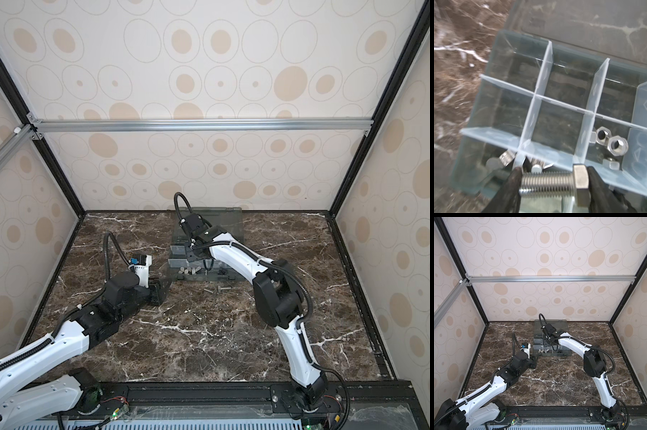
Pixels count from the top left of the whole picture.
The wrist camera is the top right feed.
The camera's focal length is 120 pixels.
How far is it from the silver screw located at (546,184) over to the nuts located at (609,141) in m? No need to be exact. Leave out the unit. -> 0.11
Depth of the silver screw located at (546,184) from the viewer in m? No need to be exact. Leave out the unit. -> 0.09
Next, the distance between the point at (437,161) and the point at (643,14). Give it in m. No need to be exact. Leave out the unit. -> 0.42
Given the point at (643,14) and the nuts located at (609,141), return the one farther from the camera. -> point at (643,14)
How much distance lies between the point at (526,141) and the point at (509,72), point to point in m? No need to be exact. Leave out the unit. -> 0.11
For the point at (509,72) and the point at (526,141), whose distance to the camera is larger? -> point at (509,72)
